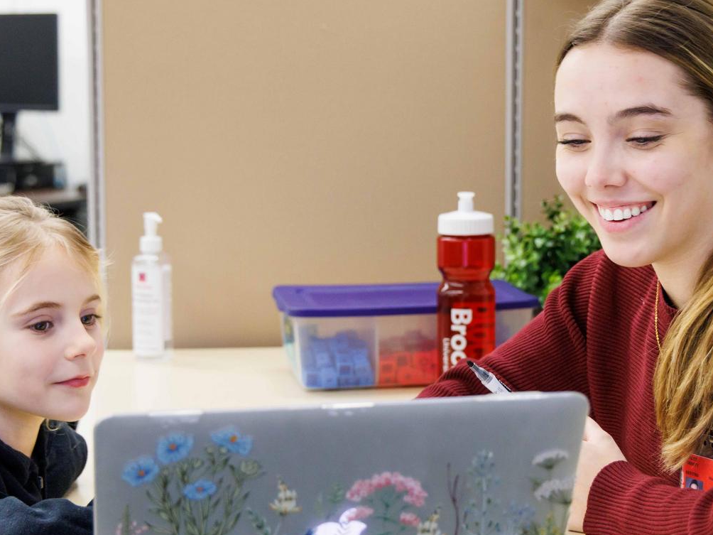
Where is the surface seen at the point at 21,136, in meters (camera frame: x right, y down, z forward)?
(-1.36, -0.53, 4.76)

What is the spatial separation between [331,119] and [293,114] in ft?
0.19

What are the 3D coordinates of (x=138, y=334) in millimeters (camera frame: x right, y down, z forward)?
(-312, 96, 1676)

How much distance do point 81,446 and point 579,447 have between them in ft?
2.13

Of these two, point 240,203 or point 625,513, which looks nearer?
point 625,513

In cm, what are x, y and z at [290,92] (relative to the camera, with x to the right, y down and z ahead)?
(-10, -26, 174)

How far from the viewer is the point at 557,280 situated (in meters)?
1.58

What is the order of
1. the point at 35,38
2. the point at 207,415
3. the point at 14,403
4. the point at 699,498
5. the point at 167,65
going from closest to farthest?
the point at 207,415
the point at 699,498
the point at 14,403
the point at 167,65
the point at 35,38

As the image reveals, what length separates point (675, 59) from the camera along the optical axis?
3.30 feet

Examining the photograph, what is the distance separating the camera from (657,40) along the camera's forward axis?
1010 mm

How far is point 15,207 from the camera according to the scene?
117 centimetres

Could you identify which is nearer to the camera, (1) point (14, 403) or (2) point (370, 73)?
(1) point (14, 403)

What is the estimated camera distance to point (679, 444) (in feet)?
3.36

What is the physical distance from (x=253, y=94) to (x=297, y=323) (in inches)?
15.9

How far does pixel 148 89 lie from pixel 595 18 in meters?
0.84

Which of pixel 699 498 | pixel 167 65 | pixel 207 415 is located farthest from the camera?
pixel 167 65

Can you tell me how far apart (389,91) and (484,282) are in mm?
411

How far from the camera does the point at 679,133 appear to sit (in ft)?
3.31

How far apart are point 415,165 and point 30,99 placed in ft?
9.22

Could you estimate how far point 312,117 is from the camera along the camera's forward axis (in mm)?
1744

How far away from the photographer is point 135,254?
1.77 m

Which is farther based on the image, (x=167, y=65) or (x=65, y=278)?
(x=167, y=65)

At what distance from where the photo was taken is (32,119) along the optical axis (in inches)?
189
